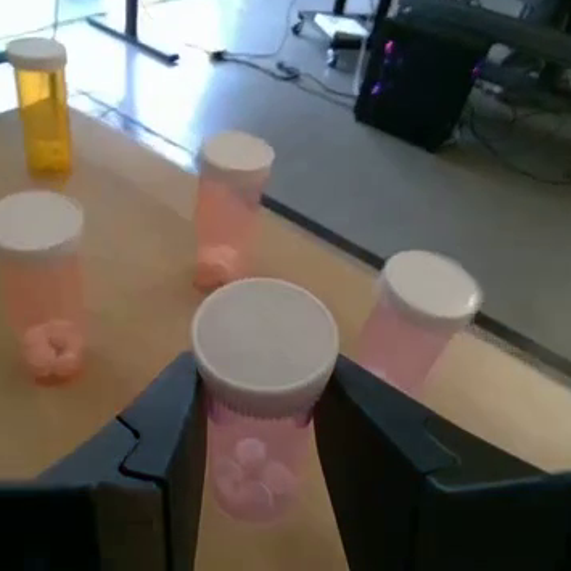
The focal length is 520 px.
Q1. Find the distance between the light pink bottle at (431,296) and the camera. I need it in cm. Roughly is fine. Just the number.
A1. 14

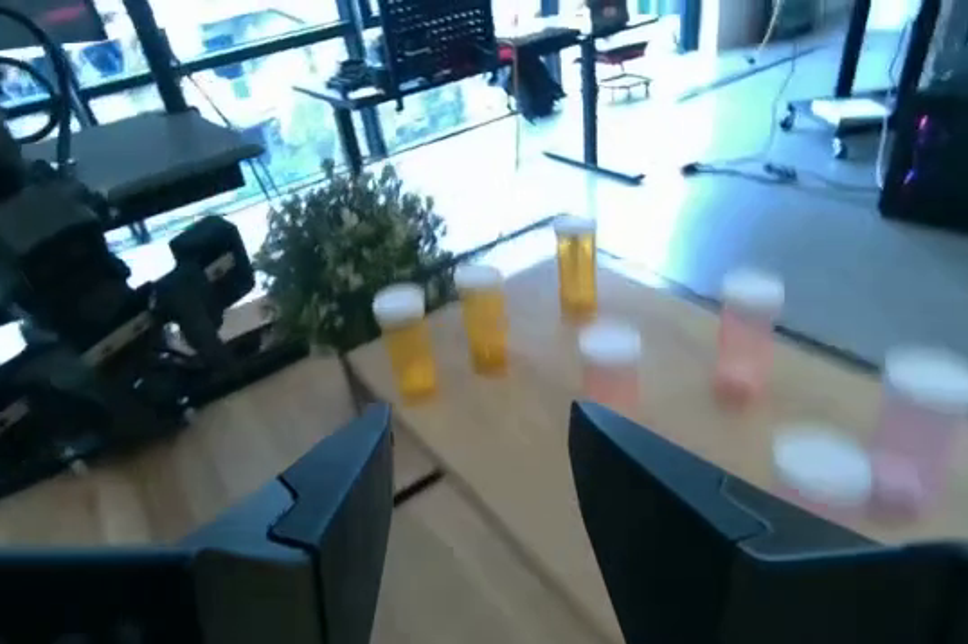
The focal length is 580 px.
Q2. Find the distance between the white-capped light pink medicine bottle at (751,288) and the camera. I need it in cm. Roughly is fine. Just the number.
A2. 26

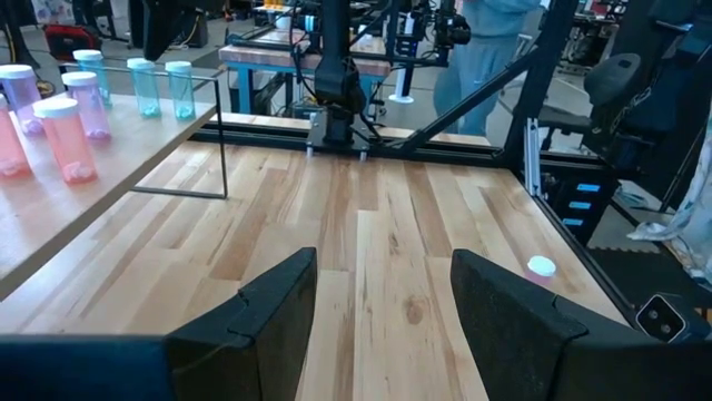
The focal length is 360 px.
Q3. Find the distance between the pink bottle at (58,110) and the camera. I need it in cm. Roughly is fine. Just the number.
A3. 26

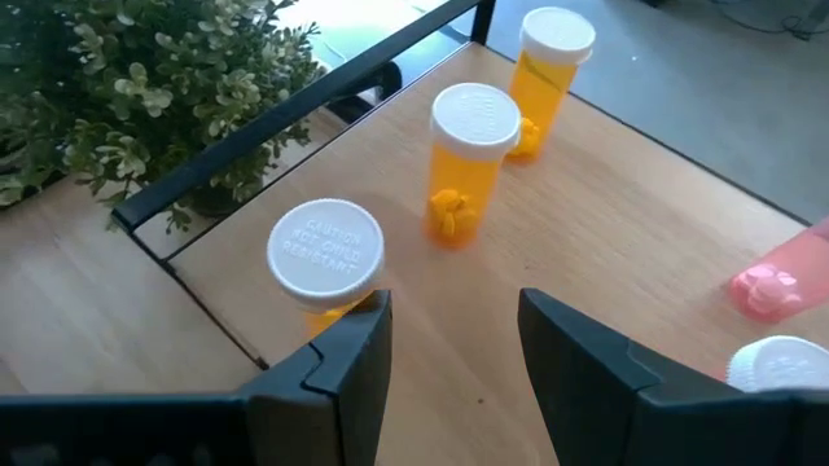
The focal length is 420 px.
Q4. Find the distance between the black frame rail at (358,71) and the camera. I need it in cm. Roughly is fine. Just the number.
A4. 17

